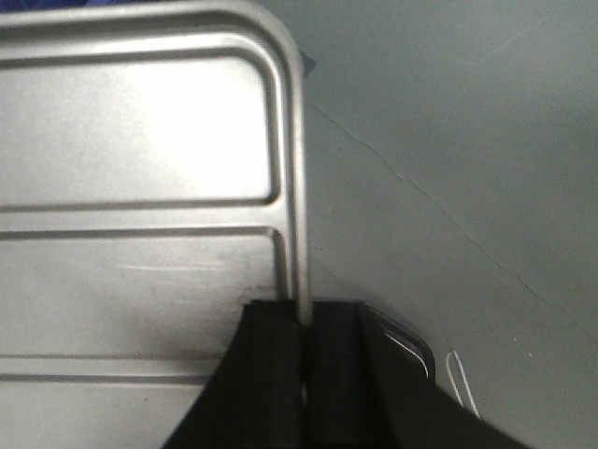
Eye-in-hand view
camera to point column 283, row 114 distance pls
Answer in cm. 10.5cm or so.
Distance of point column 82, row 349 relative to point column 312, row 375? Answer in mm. Straight line: 83mm.
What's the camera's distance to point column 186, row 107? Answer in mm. Point column 186, row 107 sits about 109mm away.
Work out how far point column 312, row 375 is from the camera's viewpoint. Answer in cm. 8.6cm or so.
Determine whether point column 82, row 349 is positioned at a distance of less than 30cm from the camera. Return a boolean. True
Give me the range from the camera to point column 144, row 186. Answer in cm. Estimated at 11.4cm.
